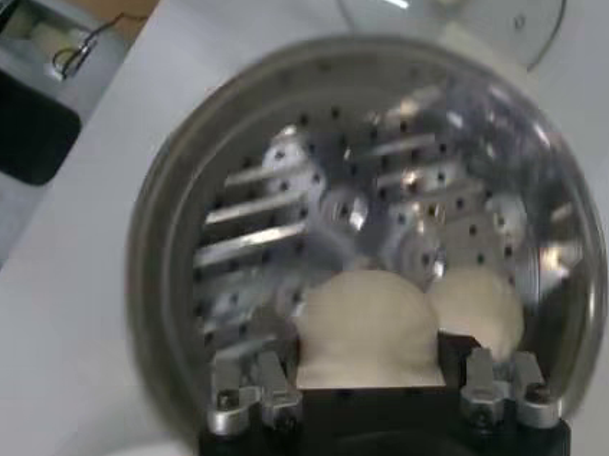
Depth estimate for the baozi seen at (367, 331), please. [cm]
about 22.2 cm
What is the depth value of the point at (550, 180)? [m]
about 0.298 m
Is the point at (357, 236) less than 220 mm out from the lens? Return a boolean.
false
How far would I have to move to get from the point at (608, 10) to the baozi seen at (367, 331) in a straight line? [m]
about 0.566 m
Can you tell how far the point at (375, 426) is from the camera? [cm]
about 14.6 cm
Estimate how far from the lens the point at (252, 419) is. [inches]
about 6.2 in
